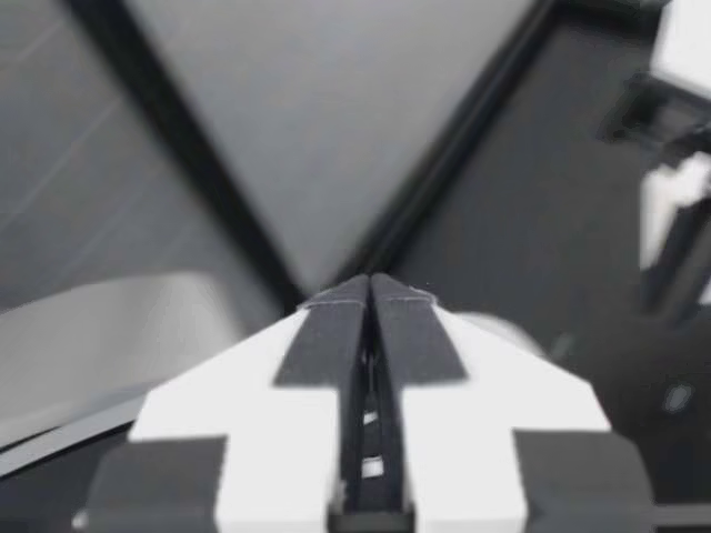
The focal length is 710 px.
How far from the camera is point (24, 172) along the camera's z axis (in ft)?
1.069

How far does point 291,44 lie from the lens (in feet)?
1.423

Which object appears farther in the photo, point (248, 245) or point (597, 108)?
point (597, 108)

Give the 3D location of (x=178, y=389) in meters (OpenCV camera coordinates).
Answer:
(-0.020, 0.012, 0.070)

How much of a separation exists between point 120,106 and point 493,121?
366mm

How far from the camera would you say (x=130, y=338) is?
10.49 inches

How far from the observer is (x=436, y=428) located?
0.063m

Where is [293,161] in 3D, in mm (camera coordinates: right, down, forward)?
(-56, -68, 475)

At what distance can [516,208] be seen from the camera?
0.586 metres

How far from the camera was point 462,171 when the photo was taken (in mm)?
619

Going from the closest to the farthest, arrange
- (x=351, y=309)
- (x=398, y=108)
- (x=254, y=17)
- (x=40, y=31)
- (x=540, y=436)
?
(x=540, y=436)
(x=351, y=309)
(x=40, y=31)
(x=254, y=17)
(x=398, y=108)

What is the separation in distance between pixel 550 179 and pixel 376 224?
150 millimetres

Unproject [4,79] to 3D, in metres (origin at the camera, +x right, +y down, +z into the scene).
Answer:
(-0.161, -0.080, 0.307)

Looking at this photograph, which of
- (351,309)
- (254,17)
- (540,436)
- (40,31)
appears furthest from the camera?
(254,17)

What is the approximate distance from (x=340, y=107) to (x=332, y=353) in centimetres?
43.1

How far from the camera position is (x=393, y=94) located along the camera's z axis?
54.2cm

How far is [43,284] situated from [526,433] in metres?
0.346

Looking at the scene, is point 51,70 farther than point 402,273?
No

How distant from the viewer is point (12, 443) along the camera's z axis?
9.41 inches

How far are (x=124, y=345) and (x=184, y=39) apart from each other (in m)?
0.188

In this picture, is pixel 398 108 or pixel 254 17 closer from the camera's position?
pixel 254 17

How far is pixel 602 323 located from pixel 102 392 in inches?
14.81

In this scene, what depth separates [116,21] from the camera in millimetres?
342
